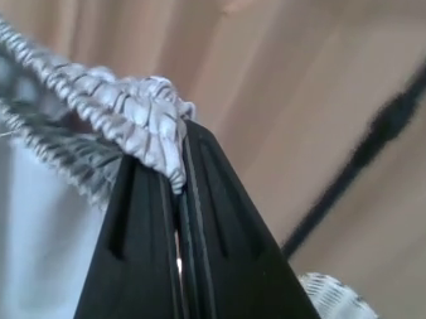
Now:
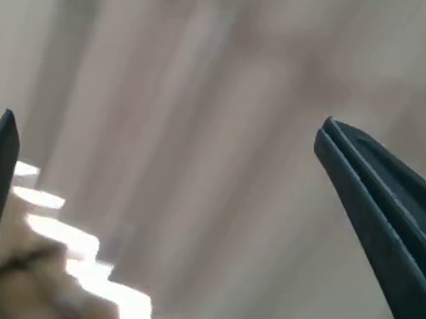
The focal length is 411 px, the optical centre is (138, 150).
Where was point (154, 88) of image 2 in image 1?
out of view
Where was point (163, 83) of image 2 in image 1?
out of view
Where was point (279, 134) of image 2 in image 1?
[198, 13]
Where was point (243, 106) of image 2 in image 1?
out of view
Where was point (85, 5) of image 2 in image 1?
out of view
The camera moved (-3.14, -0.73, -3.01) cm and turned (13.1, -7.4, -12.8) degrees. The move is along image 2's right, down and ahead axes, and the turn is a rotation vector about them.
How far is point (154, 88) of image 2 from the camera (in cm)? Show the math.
In image 1: out of view, so can't triangulate
Estimated depth ≈ 97.5 cm
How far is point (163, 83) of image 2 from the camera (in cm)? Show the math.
In image 1: out of view, so can't triangulate
Estimated depth ≈ 95.6 cm
